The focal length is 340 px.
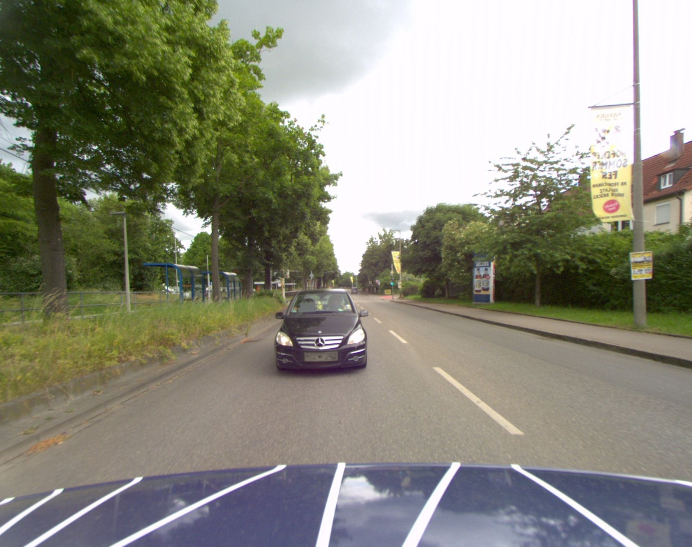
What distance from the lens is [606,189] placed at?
443 inches

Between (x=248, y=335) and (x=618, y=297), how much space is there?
53.4 feet

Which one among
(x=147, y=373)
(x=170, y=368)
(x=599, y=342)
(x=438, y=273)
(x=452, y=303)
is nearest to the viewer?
(x=147, y=373)

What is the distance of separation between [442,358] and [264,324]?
975 centimetres

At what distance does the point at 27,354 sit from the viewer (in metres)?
5.14

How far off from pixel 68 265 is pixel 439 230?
3089 cm

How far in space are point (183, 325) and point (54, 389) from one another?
420 cm

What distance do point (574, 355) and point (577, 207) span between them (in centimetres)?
1109

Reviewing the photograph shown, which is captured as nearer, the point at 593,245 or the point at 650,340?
the point at 650,340

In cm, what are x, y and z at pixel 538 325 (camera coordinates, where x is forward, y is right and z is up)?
(1381, 788, -214)

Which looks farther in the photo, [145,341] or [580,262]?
[580,262]

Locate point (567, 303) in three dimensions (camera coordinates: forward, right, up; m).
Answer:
(19.54, 12.77, -1.76)

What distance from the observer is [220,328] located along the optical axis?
10561mm

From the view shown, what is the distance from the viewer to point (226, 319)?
10.9 metres

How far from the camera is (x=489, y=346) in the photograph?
959 cm

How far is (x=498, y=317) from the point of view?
1746 cm

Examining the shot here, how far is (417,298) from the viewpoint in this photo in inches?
1625

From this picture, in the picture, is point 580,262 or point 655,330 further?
point 580,262

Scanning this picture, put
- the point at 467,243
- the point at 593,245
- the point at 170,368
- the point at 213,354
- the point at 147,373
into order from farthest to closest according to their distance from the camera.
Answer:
the point at 467,243 > the point at 593,245 > the point at 213,354 > the point at 170,368 > the point at 147,373

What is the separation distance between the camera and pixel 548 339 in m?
10.8

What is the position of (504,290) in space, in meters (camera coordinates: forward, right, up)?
(26.52, 12.38, -1.40)

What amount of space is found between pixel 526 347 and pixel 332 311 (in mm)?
5701

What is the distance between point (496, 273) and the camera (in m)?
26.4
